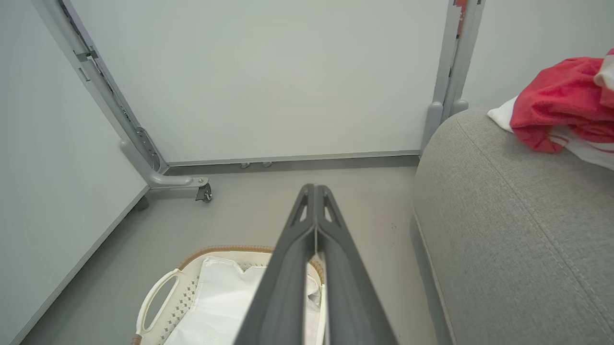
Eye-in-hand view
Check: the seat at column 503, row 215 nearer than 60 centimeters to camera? yes
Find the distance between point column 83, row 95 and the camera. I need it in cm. approximately 60.0 centimeters
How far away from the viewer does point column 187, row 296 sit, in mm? approximately 463 millimeters
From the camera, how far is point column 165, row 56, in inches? approximately 26.0 inches
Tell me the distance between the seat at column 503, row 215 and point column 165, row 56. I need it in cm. approximately 83.6 centimeters
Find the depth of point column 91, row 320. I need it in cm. approximately 54.7 centimeters
